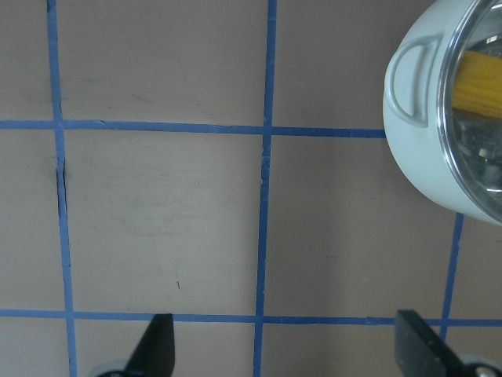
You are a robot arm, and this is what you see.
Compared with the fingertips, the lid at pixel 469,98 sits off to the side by 19 centimeters to the right.
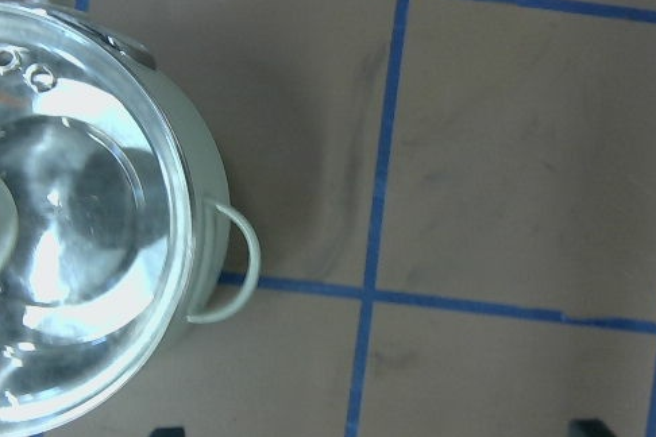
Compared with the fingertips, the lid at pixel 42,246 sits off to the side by 18 centimeters to the left.
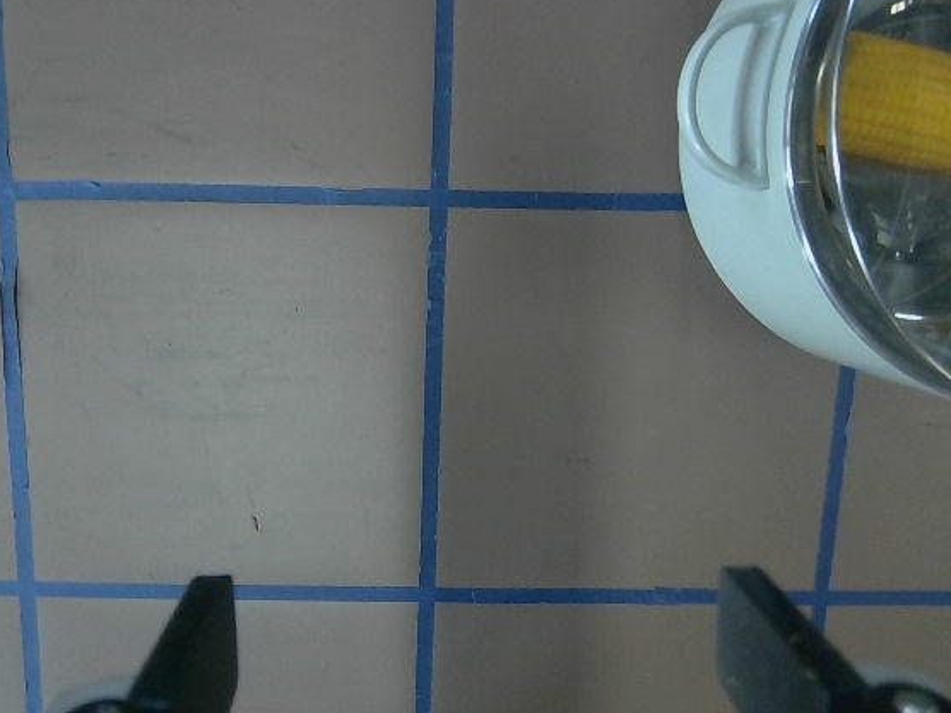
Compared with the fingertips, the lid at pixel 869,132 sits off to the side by 19 centimeters to the right.
